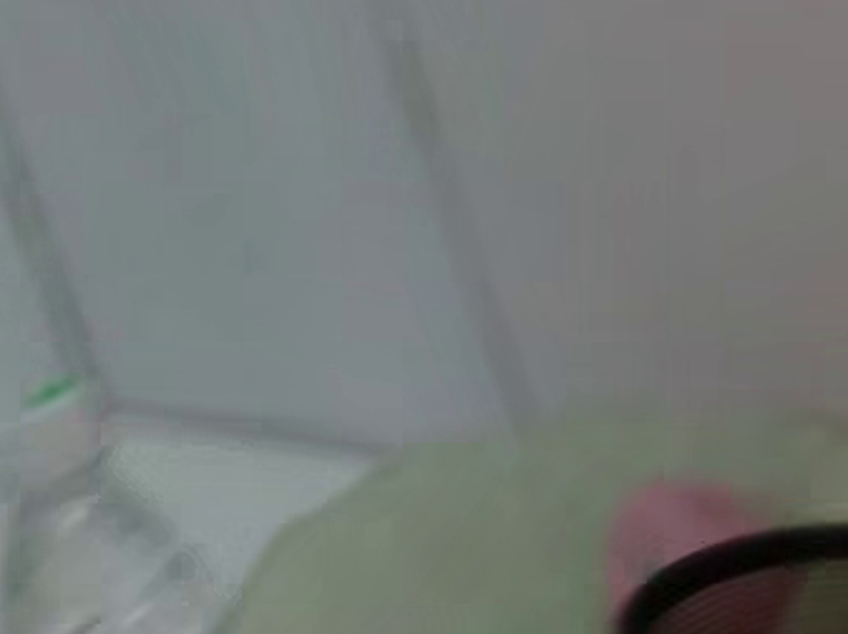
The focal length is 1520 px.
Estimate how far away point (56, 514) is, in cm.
37.4
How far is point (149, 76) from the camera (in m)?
0.825
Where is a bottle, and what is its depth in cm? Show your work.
Pixel: (111, 605)
Edges: (3, 598), (197, 554)
Size in pixels = sqrt((197 - 3)**2 + (598 - 554)**2) = 199 px
Physical size ~ 5.0 cm
Distance = focal length * physical size / size in pixels = 1520 * 5.0 / 199 = 38.2 cm
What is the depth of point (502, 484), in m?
0.590
